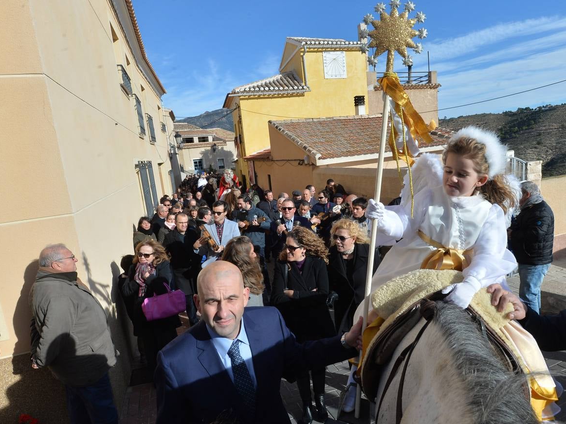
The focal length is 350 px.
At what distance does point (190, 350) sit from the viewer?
1.63m

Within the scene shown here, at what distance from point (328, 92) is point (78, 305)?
20291 mm

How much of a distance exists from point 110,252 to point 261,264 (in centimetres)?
214

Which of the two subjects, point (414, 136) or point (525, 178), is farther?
point (525, 178)

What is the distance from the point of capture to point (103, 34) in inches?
246

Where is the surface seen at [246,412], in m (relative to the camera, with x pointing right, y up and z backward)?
(-0.17, -0.93, -1.65)

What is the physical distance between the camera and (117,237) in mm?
5002

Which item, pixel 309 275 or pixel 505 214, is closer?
pixel 505 214

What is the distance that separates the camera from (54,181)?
3.03m

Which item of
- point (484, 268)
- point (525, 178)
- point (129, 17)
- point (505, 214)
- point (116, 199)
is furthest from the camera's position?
point (129, 17)

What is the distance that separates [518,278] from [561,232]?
2251 mm

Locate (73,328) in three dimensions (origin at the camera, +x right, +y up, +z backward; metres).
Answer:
(-1.73, -0.96, -2.94)

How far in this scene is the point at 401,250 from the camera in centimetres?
218

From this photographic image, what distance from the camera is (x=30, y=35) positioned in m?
2.86

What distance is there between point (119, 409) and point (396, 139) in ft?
12.4

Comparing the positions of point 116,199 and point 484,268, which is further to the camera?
point 116,199

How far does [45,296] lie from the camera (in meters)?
2.78

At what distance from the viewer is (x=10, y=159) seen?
2870mm

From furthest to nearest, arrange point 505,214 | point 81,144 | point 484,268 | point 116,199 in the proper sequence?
point 116,199 > point 81,144 > point 505,214 > point 484,268

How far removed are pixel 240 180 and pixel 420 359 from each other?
26.0m

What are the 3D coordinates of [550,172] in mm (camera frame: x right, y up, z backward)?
(21935, 3265, -28542)

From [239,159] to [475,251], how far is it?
25.0 meters

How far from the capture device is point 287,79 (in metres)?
21.1
